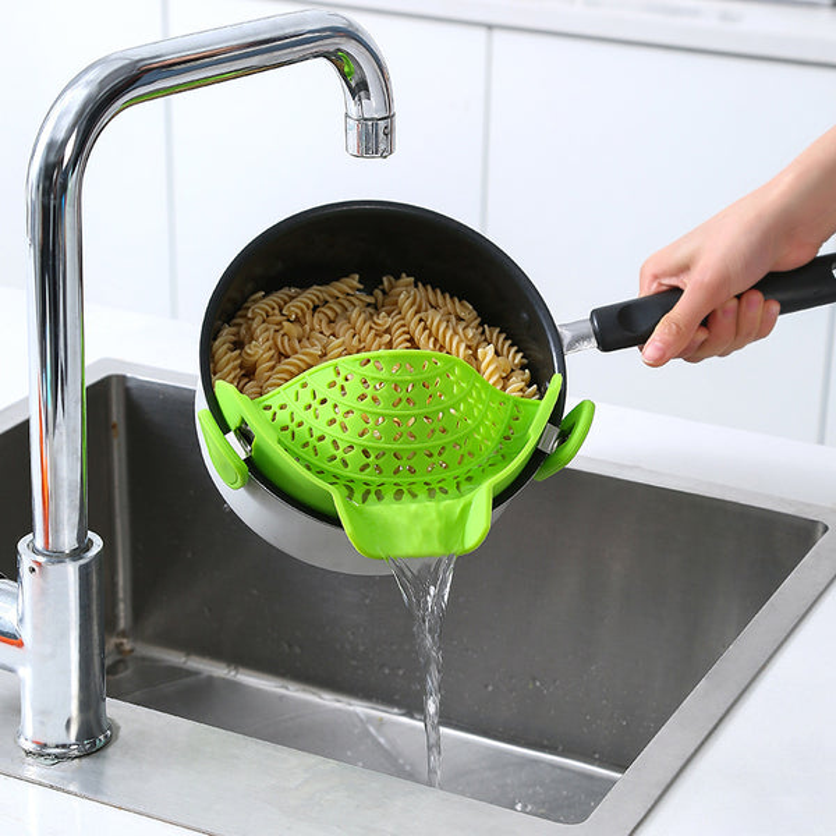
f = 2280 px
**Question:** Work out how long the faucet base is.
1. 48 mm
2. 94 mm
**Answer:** 2.

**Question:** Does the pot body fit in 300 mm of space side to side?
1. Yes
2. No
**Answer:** 1.

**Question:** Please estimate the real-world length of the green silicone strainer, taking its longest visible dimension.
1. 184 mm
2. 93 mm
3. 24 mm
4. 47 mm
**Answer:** 1.

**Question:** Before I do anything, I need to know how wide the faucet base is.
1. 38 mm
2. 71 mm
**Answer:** 1.

